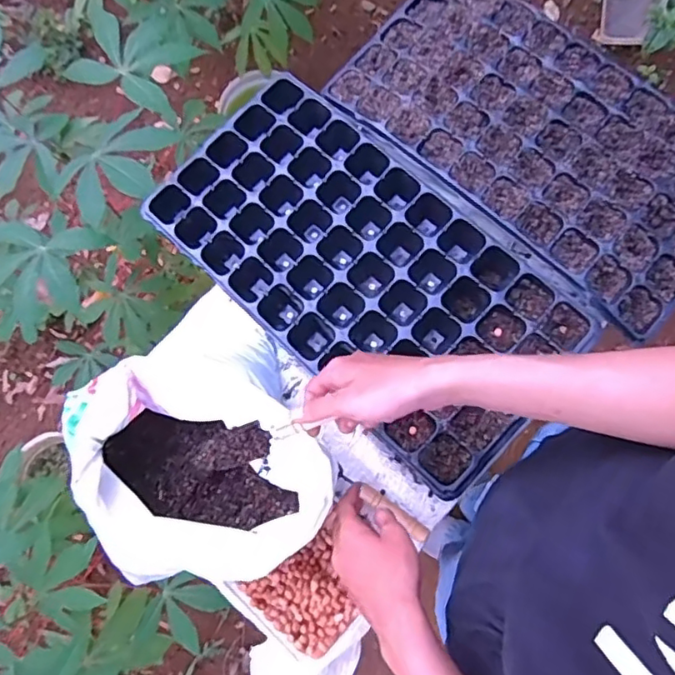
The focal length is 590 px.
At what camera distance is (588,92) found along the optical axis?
749mm

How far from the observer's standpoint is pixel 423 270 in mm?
742

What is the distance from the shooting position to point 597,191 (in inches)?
28.14

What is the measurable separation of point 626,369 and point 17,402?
1.420m

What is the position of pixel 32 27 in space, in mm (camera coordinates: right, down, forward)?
(-787, -797, 1511)

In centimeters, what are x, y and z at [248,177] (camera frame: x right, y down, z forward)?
(-11.6, -20.9, 76.8)

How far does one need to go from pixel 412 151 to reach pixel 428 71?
11.5cm

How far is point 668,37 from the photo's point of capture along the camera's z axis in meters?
0.964

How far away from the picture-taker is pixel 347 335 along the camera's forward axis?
2.255 ft

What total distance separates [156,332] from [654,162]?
0.841 metres

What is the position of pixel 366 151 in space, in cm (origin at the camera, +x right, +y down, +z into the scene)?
(3.6, -23.6, 74.5)

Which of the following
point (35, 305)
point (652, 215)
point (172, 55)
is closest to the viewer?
point (652, 215)

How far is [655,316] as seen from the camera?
27.38 inches

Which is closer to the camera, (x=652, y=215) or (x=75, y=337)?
(x=652, y=215)

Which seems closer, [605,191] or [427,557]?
[605,191]

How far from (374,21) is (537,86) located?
3.358ft

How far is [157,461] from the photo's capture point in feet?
2.112

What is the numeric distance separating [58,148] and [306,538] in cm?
75.3

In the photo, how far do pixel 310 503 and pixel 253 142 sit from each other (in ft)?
1.543

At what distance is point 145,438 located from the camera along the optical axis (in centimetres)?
63.8

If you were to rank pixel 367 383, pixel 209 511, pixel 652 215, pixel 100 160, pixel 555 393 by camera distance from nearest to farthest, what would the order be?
pixel 555 393 → pixel 367 383 → pixel 209 511 → pixel 652 215 → pixel 100 160

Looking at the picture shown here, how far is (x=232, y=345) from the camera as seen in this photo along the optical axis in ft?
2.210

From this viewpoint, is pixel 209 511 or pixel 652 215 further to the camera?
pixel 652 215
